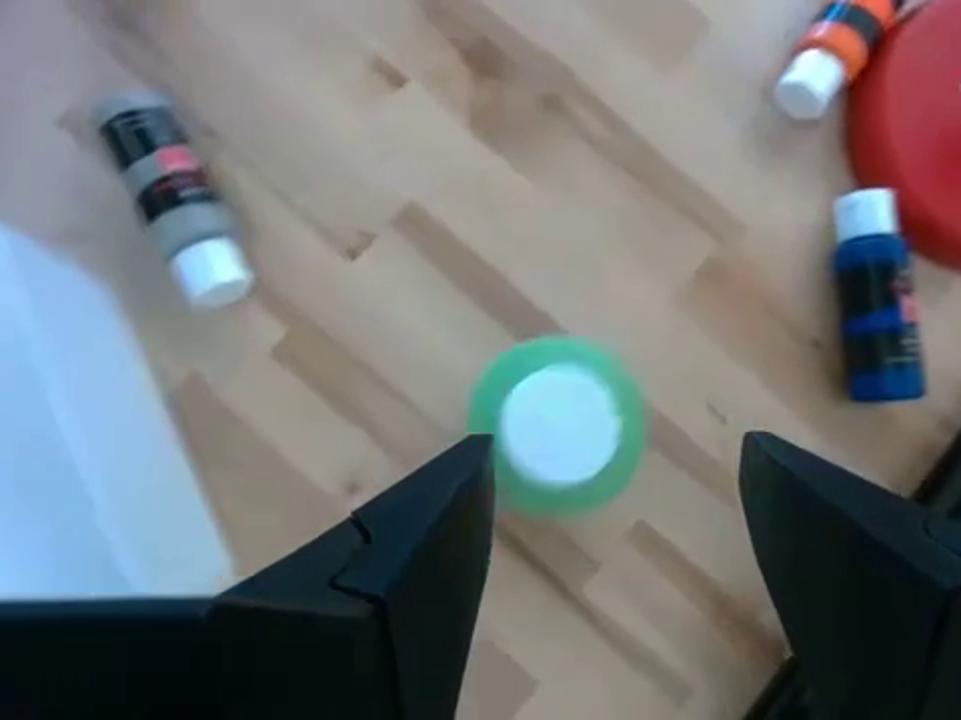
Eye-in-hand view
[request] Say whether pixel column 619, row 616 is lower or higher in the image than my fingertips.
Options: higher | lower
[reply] lower
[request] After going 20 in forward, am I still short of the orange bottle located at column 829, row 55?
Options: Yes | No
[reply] No
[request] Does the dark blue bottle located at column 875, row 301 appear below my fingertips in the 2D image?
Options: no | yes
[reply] no
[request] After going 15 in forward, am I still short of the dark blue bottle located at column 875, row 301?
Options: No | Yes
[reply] No
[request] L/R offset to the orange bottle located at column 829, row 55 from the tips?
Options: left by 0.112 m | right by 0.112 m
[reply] right by 0.112 m
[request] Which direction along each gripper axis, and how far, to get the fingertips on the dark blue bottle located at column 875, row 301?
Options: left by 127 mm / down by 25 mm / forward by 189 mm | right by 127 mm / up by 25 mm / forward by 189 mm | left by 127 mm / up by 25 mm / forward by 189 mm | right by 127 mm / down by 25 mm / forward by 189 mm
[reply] right by 127 mm / down by 25 mm / forward by 189 mm
